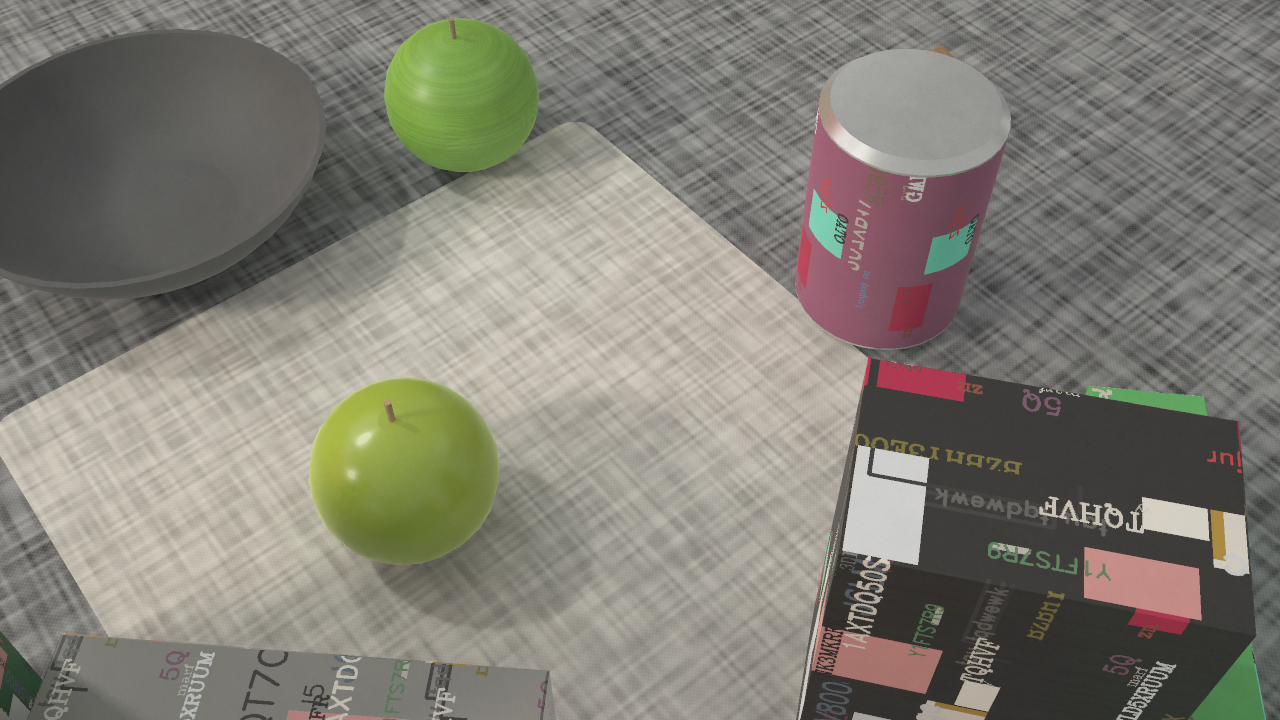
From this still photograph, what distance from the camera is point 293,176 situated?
59.6 centimetres

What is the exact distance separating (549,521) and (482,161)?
19.0 centimetres

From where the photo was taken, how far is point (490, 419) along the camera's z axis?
0.531 metres

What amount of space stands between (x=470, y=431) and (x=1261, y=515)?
0.312m

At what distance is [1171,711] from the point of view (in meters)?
0.338

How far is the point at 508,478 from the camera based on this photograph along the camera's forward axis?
51.2 cm

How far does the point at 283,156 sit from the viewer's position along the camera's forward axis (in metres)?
0.610

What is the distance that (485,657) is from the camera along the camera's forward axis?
18.24 inches

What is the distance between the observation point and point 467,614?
47.4 cm

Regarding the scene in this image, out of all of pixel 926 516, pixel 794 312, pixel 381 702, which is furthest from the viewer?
pixel 794 312

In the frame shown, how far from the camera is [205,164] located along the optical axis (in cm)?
62.4

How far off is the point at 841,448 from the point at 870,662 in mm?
173

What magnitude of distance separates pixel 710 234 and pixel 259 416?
22.0 centimetres

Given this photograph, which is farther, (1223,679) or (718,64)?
(718,64)

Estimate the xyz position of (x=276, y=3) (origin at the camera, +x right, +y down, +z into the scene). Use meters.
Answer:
(-0.205, -0.201, 0.715)

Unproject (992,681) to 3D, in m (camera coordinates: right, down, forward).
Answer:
(0.097, 0.088, 0.348)

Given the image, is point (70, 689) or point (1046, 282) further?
point (1046, 282)
